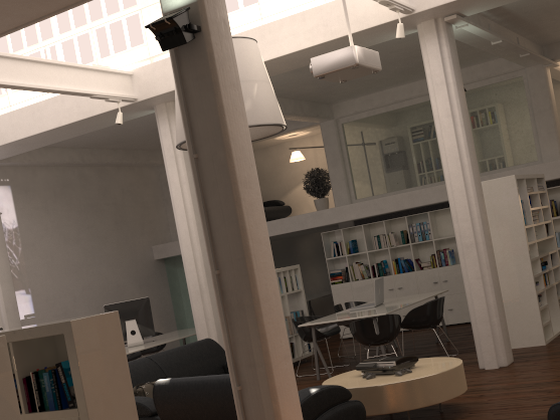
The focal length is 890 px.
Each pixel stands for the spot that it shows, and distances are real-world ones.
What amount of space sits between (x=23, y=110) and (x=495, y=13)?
8.11 metres

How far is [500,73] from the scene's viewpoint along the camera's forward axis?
61.6 feet

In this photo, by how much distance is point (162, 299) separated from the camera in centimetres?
2210

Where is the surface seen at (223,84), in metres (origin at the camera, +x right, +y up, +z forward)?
(-0.45, 0.99, 7.18)

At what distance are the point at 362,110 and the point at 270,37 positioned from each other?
7.32 m

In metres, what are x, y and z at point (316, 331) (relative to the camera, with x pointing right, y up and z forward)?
(0.62, -2.06, 15.08)

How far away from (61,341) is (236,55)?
15.4ft

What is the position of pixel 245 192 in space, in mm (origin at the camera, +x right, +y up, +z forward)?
(-274, 138, 7157)

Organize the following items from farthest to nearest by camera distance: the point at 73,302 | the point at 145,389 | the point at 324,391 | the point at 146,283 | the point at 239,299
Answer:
the point at 146,283, the point at 73,302, the point at 145,389, the point at 324,391, the point at 239,299

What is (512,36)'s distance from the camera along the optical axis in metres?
16.2

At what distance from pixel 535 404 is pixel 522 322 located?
14.6 ft

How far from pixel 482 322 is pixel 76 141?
10.1 metres

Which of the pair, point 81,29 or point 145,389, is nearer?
point 145,389

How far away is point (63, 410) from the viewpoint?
254 inches

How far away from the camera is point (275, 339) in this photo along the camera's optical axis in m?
7.13

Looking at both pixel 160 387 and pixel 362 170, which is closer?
pixel 160 387

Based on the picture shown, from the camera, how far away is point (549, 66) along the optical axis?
60.5 feet

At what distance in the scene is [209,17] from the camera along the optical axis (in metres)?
7.19

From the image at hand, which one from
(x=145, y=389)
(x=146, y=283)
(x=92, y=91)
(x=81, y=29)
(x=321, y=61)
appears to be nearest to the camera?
(x=321, y=61)

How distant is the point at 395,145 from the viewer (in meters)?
20.1

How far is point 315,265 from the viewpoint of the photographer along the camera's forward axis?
25414mm

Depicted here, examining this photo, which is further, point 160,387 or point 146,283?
point 146,283

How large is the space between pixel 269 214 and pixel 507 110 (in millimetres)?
7695
